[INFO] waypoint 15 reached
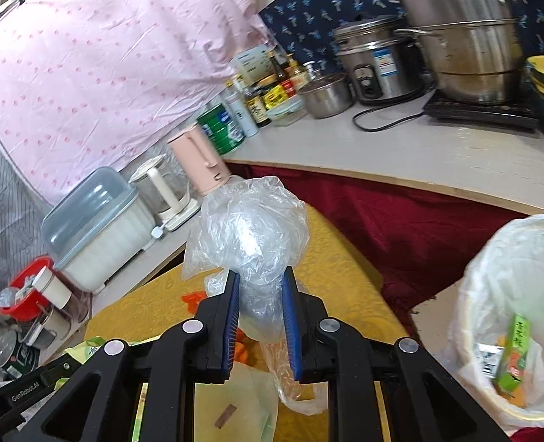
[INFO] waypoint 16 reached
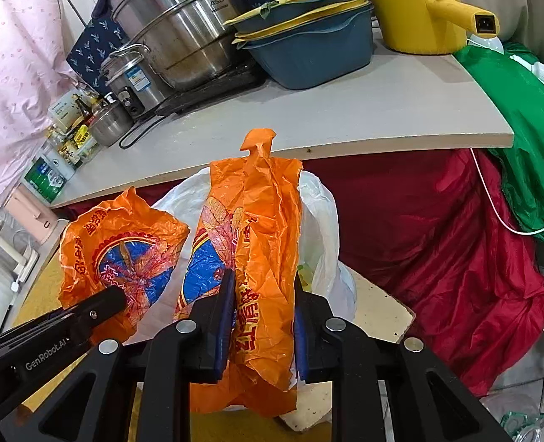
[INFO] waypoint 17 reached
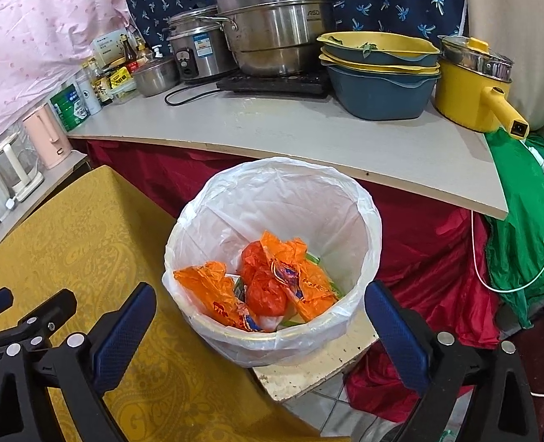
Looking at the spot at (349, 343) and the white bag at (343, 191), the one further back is the spot at (349, 343).
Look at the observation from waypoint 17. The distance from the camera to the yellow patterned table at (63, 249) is 35.0 centimeters.
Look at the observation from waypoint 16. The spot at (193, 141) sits 39.3 centimeters from the camera.
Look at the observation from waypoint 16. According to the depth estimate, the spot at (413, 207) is 42.0 centimeters from the camera.
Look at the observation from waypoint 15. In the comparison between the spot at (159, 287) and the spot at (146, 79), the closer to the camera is the spot at (159, 287).
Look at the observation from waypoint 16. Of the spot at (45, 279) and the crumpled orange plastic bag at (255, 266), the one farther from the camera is the spot at (45, 279).
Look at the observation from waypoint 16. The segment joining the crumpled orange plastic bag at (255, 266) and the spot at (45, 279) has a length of 64.4 centimeters.
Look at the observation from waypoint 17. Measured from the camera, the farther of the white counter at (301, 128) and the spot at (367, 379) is the spot at (367, 379).
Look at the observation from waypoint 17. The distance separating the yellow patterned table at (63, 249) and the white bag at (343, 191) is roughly 47.3 centimeters.
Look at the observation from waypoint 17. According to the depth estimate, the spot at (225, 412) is 19.5 centimeters from the camera.
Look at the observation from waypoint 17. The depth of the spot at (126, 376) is 20.4 centimeters.
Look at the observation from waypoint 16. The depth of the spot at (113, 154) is 66.0 centimeters.
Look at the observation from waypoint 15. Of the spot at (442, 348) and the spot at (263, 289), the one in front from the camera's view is the spot at (263, 289).
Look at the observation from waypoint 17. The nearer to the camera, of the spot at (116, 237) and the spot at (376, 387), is the spot at (116, 237).
